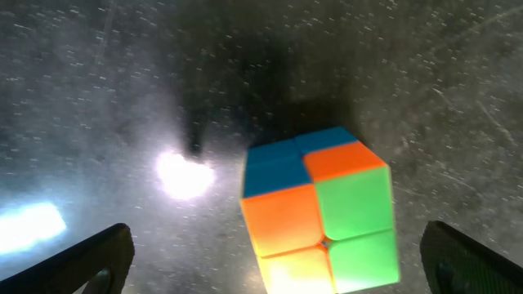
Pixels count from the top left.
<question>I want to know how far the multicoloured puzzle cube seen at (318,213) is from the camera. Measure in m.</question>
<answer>about 0.091m</answer>
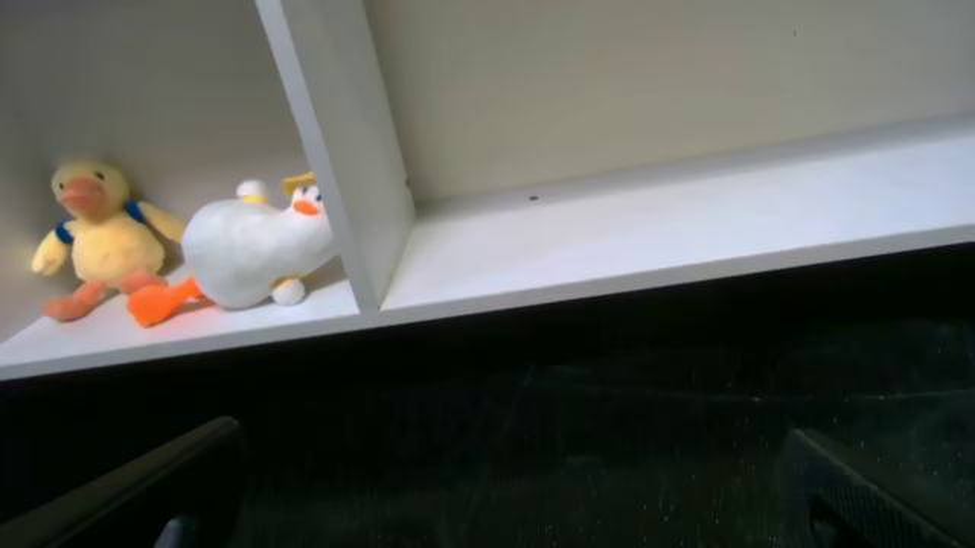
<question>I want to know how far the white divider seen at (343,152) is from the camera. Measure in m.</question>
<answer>about 0.297m</answer>
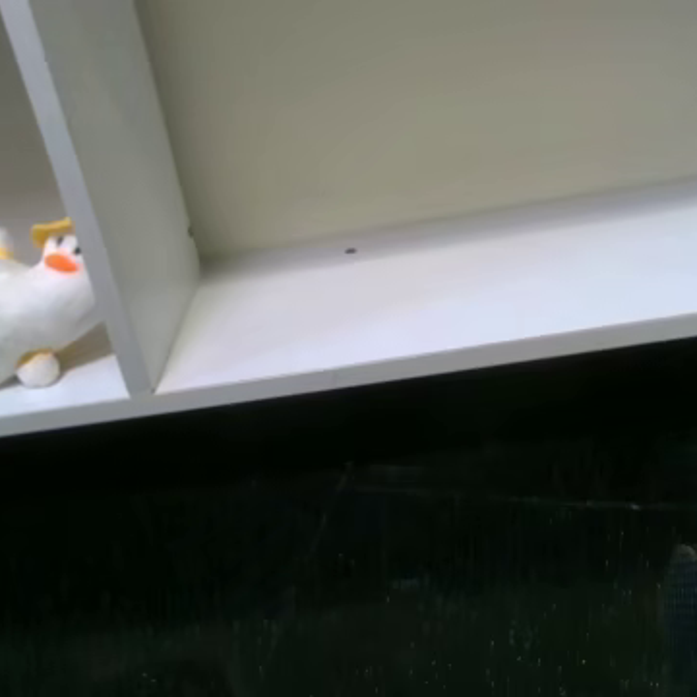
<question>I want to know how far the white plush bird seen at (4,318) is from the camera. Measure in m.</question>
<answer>about 0.329m</answer>
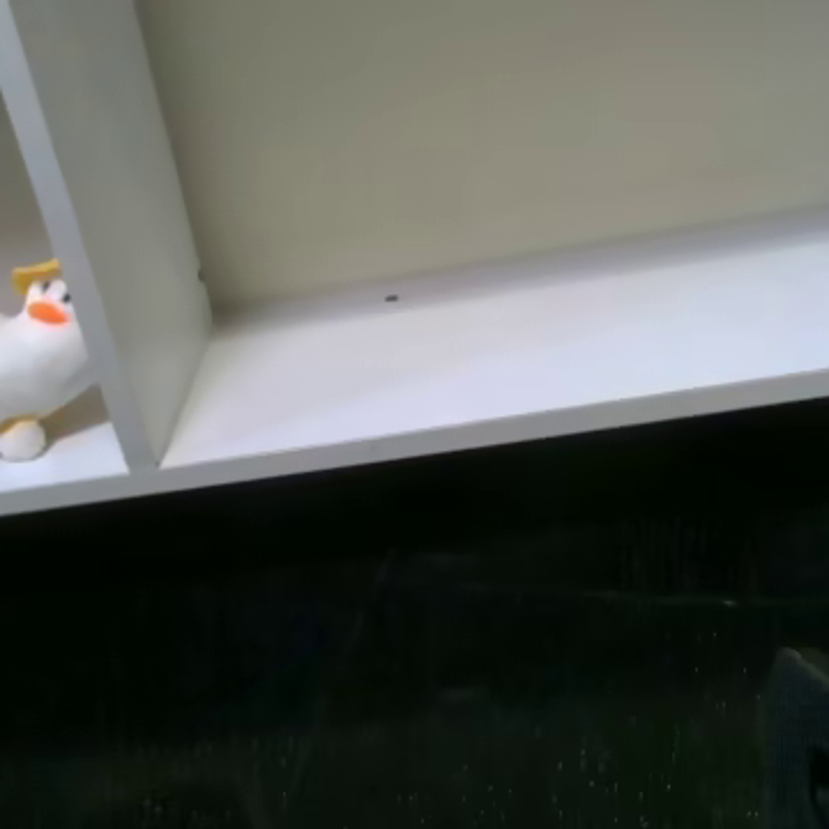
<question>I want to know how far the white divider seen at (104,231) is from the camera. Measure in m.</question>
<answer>about 0.297m</answer>
